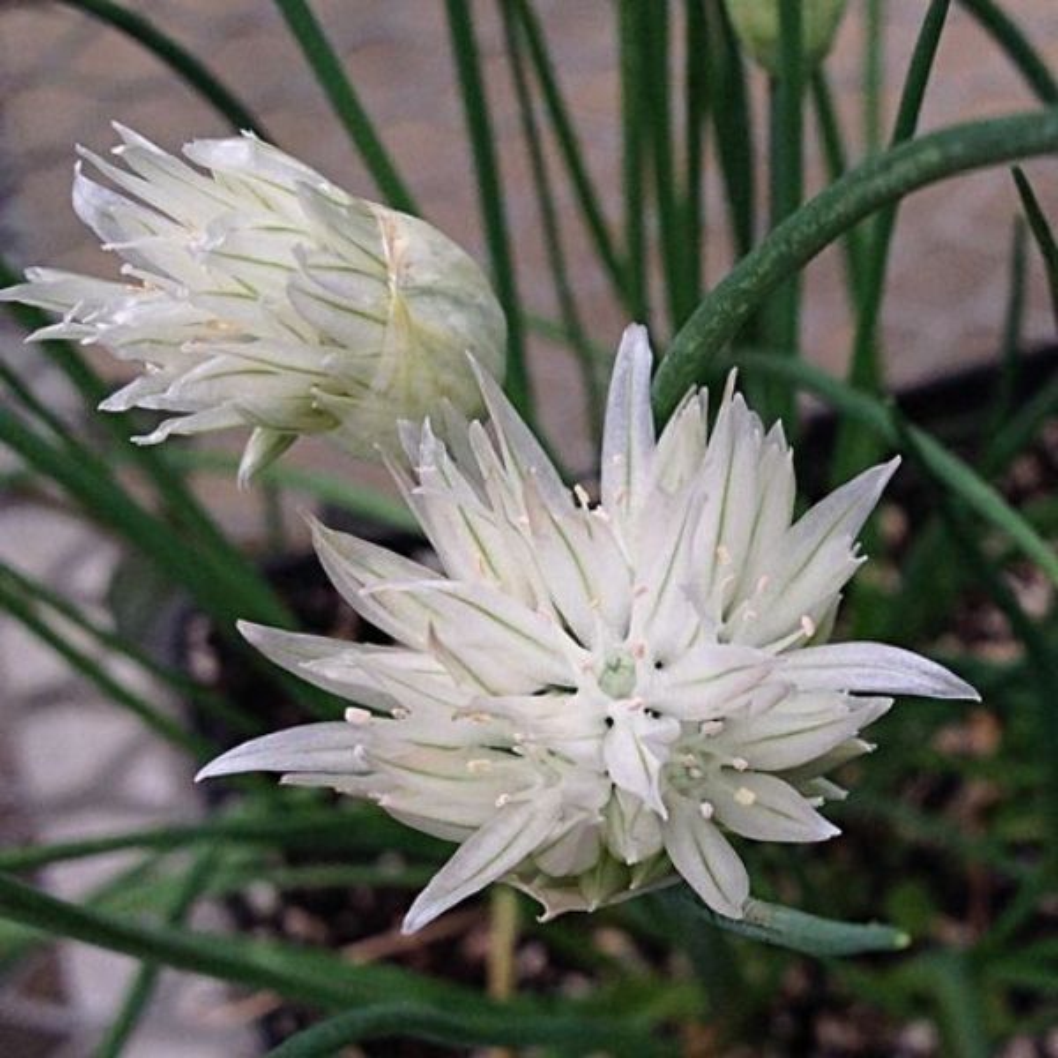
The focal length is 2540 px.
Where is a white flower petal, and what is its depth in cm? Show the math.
Position in the image: (873, 670)
Opposite edges: (782, 660), (979, 695)
Size in the image = sqrt((979 - 782)**2 + (695 - 660)**2) = 200 px
Physical size ~ 1.1 cm
Depth = focal length * physical size / size in the image = 2540 * 1.1 / 200 = 14.0 cm
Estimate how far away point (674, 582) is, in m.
0.14
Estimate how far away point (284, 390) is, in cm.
14.2
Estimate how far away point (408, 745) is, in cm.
13.3
